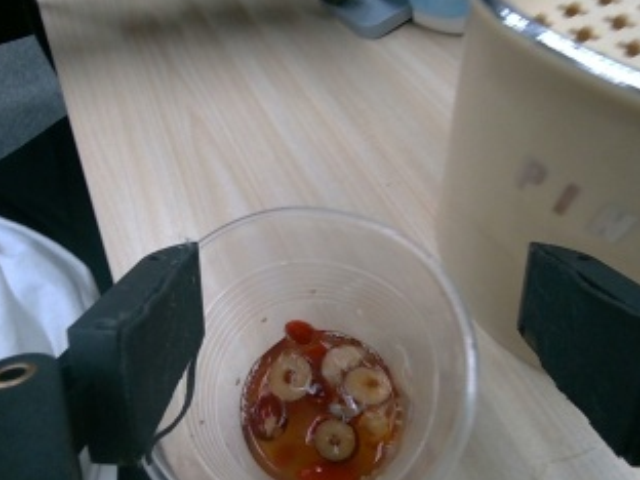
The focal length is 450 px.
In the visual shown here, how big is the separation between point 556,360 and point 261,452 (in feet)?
0.285

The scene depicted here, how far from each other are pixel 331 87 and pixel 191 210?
0.112 m

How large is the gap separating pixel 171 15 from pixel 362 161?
0.640 feet

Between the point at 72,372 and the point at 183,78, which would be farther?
the point at 183,78

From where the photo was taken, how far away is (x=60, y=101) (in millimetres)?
1231

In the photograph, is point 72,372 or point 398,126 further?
point 398,126

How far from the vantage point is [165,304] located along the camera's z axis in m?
0.077

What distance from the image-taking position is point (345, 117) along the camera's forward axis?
25.2 cm

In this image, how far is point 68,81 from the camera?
0.290m

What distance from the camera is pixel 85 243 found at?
31.0 centimetres

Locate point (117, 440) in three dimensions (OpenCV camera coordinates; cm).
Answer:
(-3.0, 3.0, 6.6)

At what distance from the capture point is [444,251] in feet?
0.620

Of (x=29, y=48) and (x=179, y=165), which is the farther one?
(x=29, y=48)

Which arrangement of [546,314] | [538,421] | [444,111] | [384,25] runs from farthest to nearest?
[384,25] > [444,111] > [538,421] > [546,314]

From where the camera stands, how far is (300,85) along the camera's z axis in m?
0.269

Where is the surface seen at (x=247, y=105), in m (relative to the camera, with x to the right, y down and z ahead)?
(-0.043, -0.080, 0.264)

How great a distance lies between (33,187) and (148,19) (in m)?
0.153

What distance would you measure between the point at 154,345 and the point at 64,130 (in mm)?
368

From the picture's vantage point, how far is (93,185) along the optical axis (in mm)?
243

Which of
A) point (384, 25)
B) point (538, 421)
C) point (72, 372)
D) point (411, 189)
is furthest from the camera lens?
point (384, 25)

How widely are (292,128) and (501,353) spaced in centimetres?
15.8

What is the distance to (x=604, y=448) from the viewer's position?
159mm

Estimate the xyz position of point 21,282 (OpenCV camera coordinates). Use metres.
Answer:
(-0.153, 0.022, 0.228)
